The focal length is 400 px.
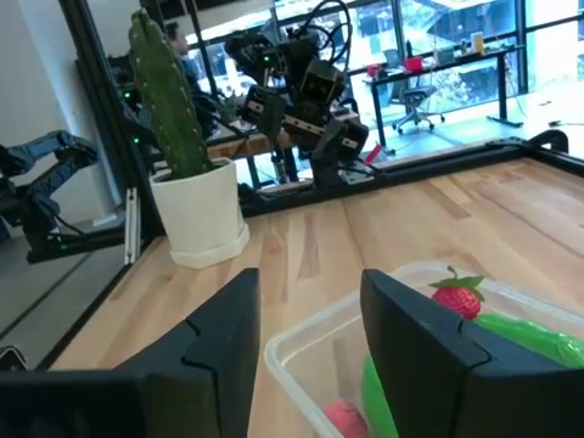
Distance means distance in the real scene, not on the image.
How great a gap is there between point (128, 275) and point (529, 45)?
4.381 meters

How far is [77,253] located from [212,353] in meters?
0.879

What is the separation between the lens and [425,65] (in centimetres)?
392.2

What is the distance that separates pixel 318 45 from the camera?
0.593 metres

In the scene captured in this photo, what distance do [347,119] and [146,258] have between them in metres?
0.418

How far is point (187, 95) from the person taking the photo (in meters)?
0.568

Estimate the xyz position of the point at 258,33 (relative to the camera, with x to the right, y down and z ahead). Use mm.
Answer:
(-51, -282, 598)

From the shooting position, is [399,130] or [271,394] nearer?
[271,394]

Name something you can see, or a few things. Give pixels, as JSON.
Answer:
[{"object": "strawberry", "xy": [458, 296]}]

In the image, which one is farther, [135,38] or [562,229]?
[135,38]

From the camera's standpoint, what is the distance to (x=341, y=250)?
549mm

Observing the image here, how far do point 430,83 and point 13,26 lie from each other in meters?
3.866

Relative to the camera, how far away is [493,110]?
3971 millimetres

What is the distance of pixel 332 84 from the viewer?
1.840 ft

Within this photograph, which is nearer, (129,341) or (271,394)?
(271,394)

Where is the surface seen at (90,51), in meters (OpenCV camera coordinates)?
(-0.346, -0.287, 0.666)

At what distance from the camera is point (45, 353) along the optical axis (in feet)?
1.514

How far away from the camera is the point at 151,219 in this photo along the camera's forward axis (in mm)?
763
